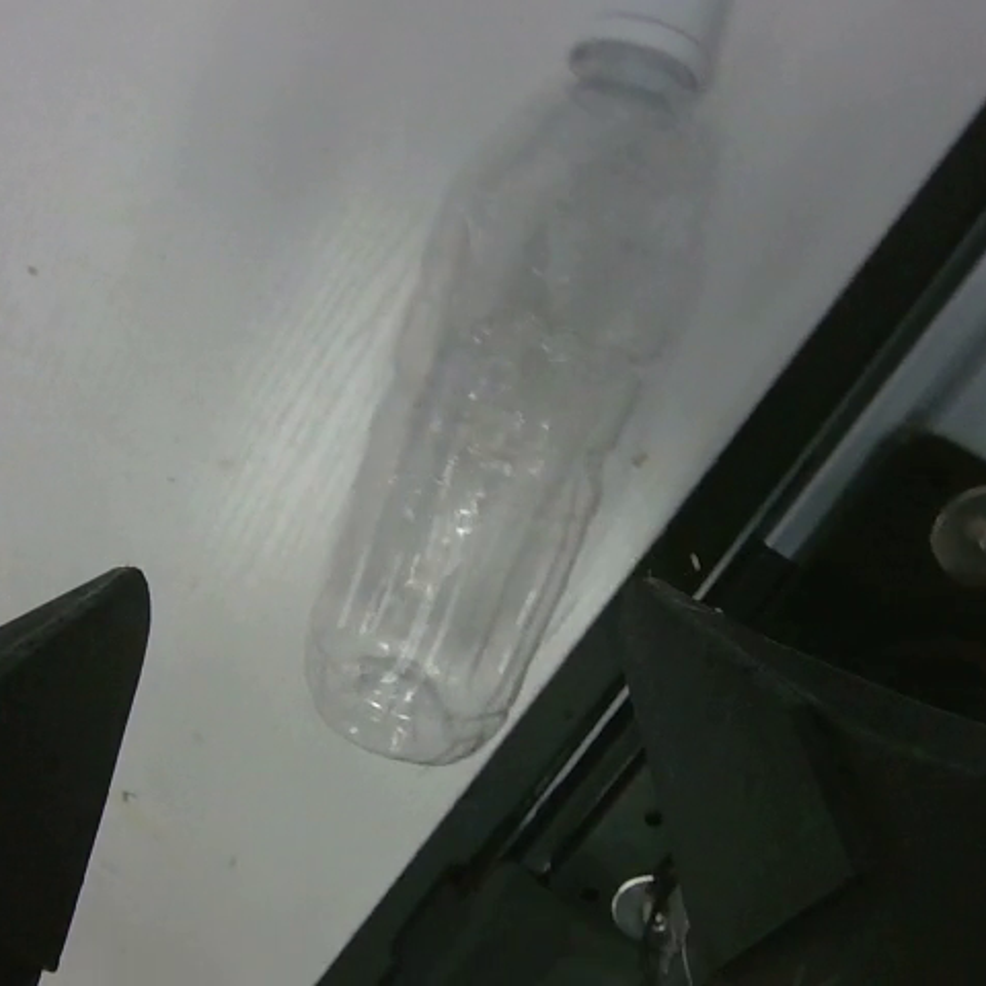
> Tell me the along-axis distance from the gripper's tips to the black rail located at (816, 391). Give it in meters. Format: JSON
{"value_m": 0.09}
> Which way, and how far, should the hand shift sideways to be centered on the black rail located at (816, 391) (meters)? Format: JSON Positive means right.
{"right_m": 0.12}
